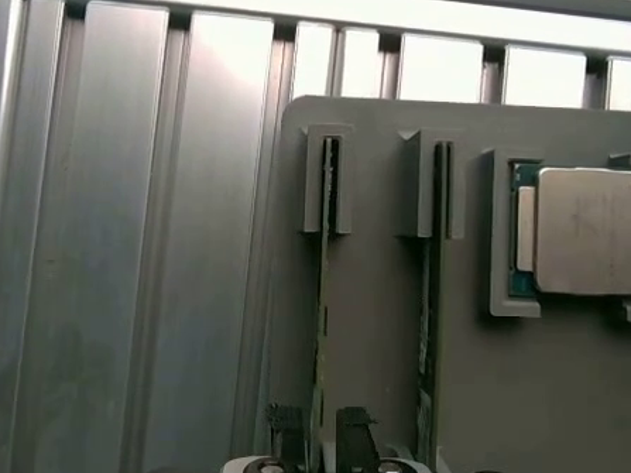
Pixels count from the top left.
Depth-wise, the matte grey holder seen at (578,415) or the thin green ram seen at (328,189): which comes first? thin green ram
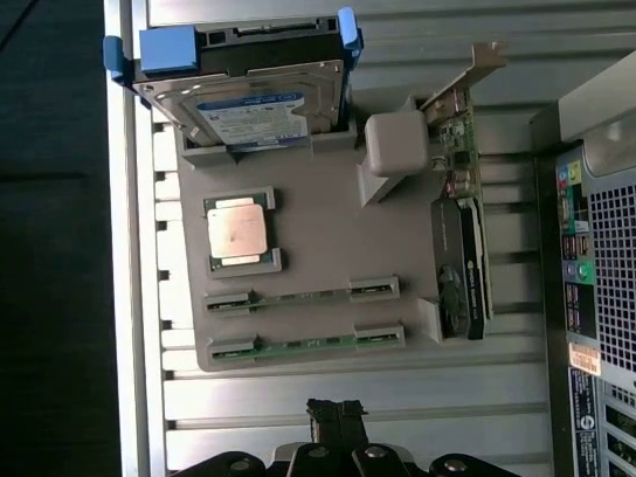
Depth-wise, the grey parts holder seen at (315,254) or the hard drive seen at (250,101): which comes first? hard drive
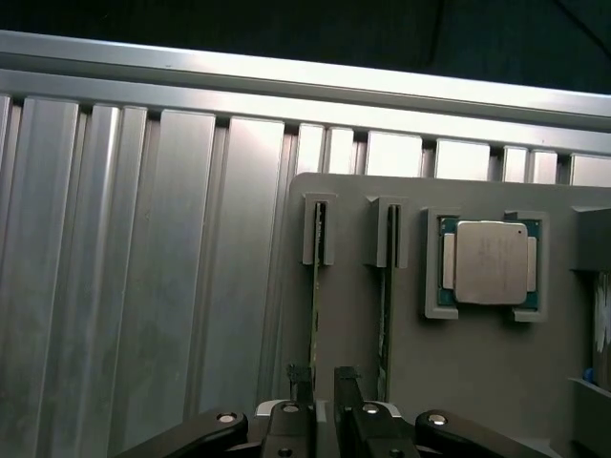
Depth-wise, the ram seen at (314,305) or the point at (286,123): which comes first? ram seen at (314,305)
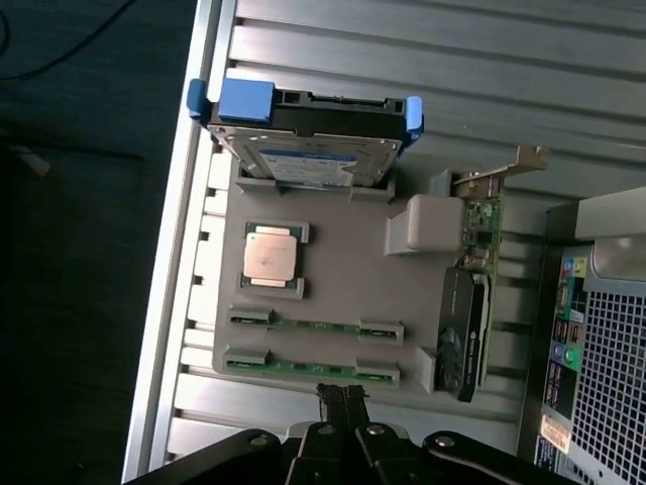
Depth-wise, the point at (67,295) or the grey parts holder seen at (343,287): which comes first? grey parts holder seen at (343,287)
